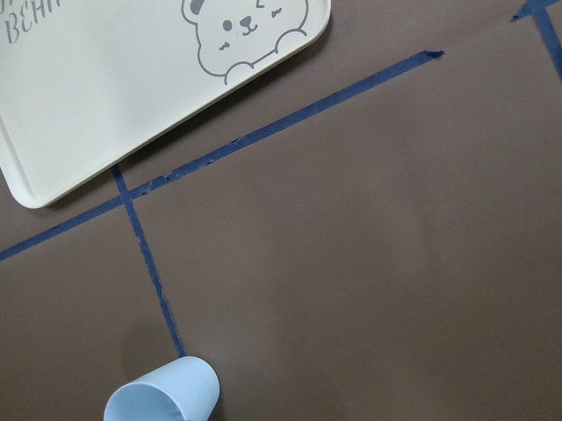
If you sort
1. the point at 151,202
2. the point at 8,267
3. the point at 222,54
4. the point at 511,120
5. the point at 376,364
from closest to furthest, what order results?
the point at 511,120 < the point at 376,364 < the point at 222,54 < the point at 151,202 < the point at 8,267

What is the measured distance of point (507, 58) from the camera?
1.039 ft

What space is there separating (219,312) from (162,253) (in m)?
0.08

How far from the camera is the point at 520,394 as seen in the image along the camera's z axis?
0.32 metres

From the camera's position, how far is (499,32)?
31.8 cm

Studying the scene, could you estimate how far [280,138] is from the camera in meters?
0.37

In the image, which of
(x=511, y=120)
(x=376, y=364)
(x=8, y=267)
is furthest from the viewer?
(x=8, y=267)

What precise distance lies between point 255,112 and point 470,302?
0.24 metres

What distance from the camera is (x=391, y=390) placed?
0.35 meters

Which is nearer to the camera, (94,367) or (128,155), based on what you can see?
(128,155)

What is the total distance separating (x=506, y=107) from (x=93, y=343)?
1.473 ft

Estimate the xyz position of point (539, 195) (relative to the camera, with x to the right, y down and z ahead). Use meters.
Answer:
(0.200, -0.011, 0.315)

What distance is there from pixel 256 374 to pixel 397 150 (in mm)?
241

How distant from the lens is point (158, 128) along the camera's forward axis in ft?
1.30

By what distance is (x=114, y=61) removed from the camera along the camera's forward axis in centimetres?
40.8

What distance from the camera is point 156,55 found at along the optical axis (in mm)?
396

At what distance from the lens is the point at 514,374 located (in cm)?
32.3

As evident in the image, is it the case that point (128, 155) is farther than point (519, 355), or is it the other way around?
point (128, 155)

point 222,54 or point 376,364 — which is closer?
point 376,364

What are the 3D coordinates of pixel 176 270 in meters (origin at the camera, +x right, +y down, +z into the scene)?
(-0.104, 0.060, 0.399)

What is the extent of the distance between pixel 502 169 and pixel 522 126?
36mm

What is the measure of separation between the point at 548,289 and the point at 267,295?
23.0 cm

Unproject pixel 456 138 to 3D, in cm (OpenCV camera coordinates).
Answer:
(14.1, -5.8, 32.9)
